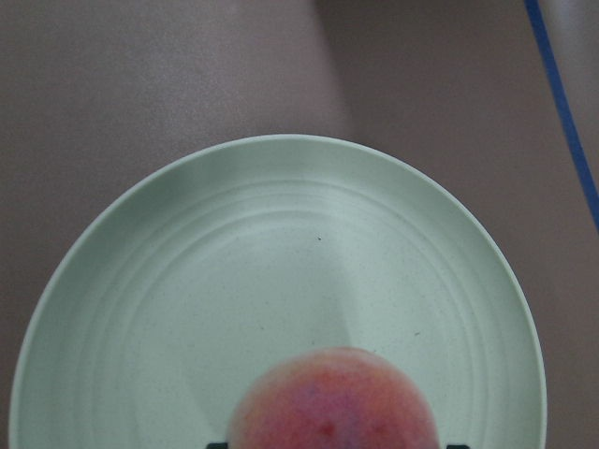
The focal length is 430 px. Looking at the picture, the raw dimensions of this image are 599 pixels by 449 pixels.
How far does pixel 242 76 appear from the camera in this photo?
0.236 m

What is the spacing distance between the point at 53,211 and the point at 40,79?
6.8 cm

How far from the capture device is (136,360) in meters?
0.190

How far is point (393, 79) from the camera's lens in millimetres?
255

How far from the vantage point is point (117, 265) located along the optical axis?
18.8 cm

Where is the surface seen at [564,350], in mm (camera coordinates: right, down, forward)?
(150, 72, 244)

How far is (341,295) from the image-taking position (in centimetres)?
21.7

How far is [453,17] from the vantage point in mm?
274

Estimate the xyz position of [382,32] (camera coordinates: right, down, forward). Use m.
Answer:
(0.050, -0.115, 0.260)

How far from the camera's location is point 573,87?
28.3 centimetres

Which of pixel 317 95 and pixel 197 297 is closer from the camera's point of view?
pixel 197 297

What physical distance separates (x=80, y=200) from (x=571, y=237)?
274 mm

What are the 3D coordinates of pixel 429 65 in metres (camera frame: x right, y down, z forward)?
(0.079, -0.096, 0.262)

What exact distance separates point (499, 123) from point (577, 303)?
11.6 centimetres

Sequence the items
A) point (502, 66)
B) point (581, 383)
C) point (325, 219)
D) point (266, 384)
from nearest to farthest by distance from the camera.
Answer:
point (266, 384), point (325, 219), point (581, 383), point (502, 66)

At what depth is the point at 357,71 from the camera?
25.1 centimetres

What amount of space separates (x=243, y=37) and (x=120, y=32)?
0.213 feet

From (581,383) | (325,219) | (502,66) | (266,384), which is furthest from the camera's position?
(502,66)

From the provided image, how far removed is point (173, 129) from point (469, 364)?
19.2cm

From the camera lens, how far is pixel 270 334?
20.7 centimetres

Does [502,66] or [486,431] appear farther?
[502,66]

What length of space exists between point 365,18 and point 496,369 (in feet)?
0.687

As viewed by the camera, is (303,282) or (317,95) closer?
(303,282)
